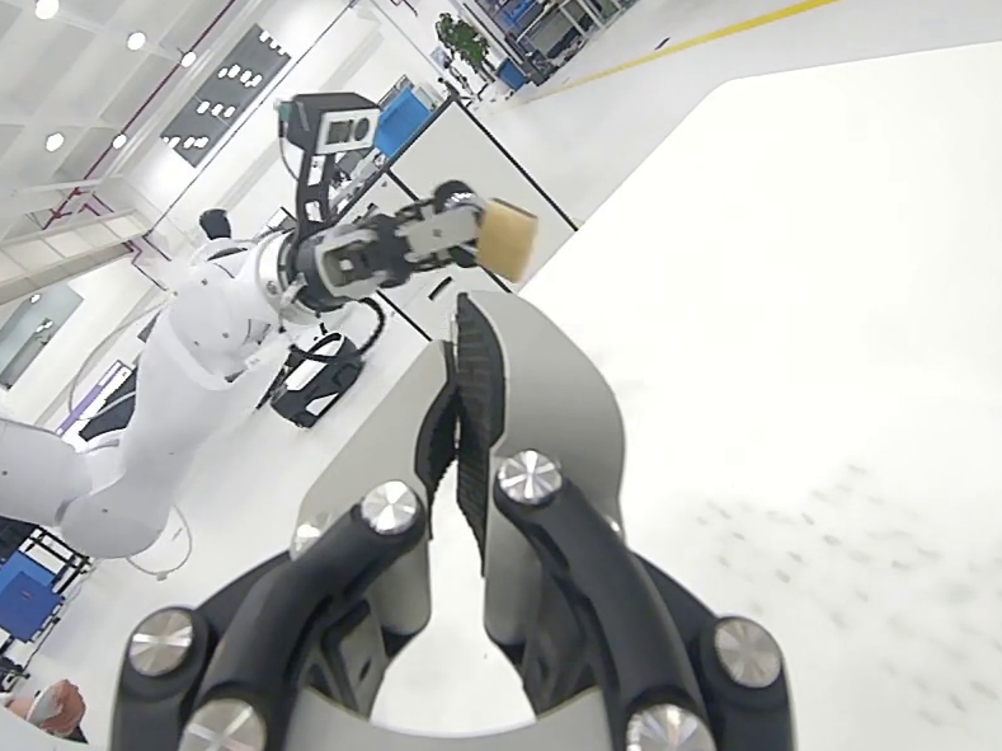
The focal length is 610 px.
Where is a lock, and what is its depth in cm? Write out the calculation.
Position in the image: (508, 240)
Edges: (495, 276), (516, 207)
Apparent size = sqrt((516 - 495)^2 + (276 - 207)^2) = 72 px
Physical size ≈ 4.4 cm
Depth = focal length * physical size / apparent size = 610 * 4.4 / 72 = 37.3 cm
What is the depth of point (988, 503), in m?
0.208
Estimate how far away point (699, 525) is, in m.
0.307
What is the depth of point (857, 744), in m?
0.192
